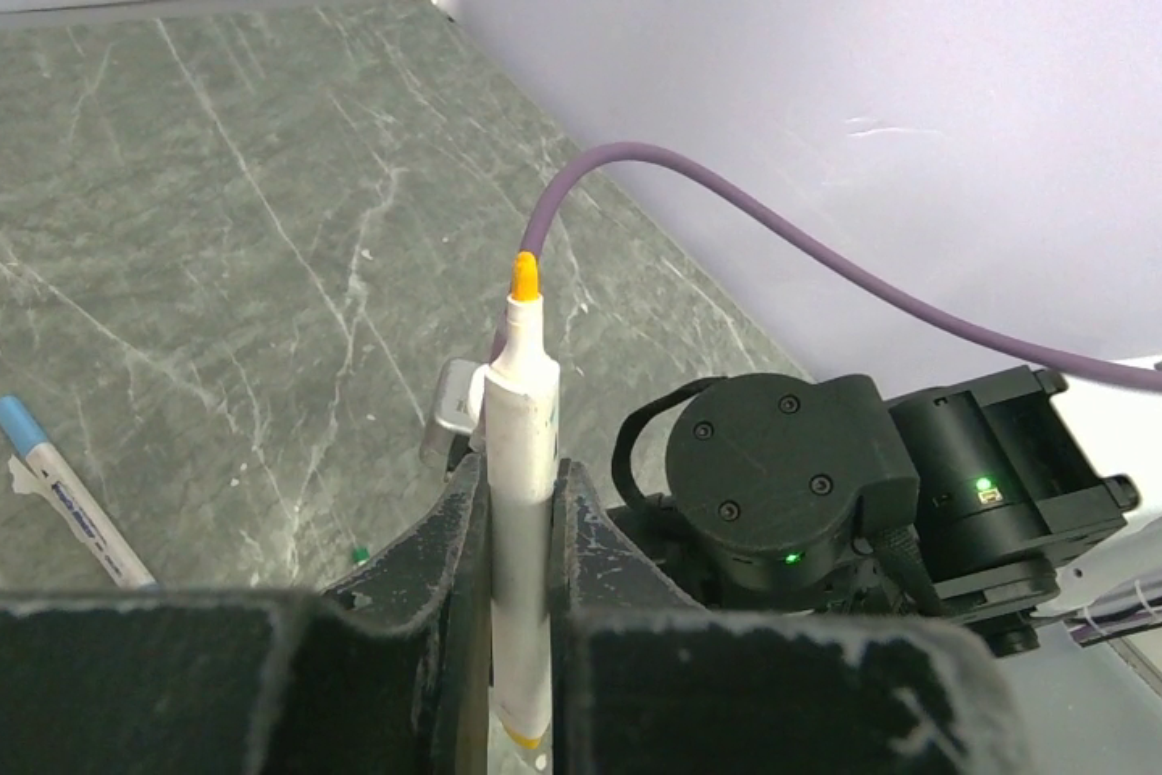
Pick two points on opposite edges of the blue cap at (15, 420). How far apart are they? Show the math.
Physical size ≈ 2.9 cm
Edges: (1, 399), (34, 447)
Size in pixels = √((34 - 1)² + (447 - 399)²) = 58 px
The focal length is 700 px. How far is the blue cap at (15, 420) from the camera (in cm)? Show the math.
Distance = focal length × physical size / size in pixels = 700 × 2.9 / 58 = 35.0 cm
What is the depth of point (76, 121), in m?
0.45
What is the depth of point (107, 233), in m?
0.42
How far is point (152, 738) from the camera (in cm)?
3.0
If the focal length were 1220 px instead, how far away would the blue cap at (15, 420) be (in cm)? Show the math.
Distance = focal length × physical size / size in pixels = 1220 × 2.9 / 58 = 61.0 cm
